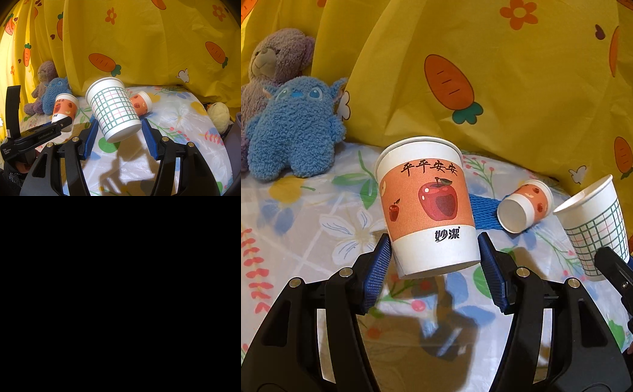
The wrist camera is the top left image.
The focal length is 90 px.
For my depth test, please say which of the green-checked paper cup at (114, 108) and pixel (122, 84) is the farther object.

pixel (122, 84)

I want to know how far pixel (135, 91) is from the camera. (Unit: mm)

389 mm

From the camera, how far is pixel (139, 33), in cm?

24.7 cm

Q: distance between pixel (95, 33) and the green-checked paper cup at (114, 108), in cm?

39.7 cm

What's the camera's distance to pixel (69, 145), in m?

0.065 m

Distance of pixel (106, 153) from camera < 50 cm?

yes

